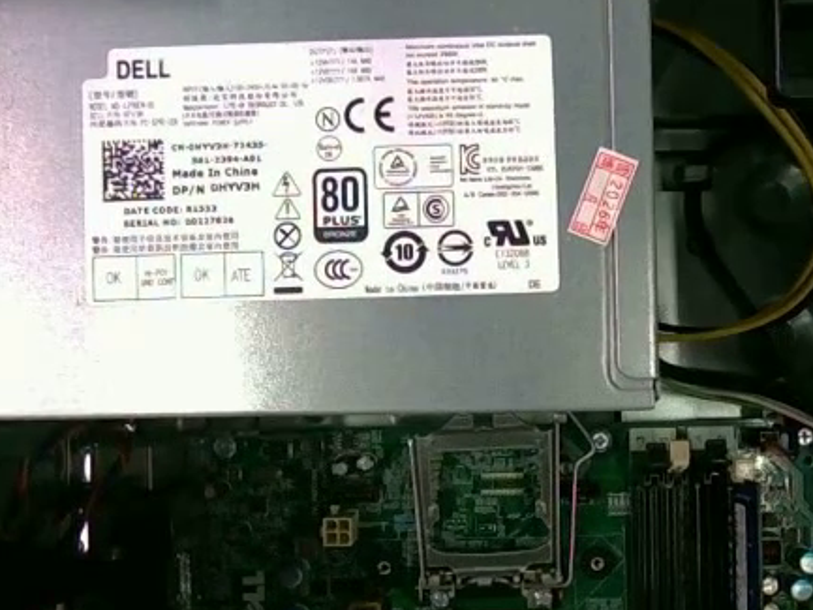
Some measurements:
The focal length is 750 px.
Physically, the white sticker at (314, 167) is about 7.7 centimetres in length.
To grasp the white sticker at (314, 167), the gripper must open about 4.2 centimetres.
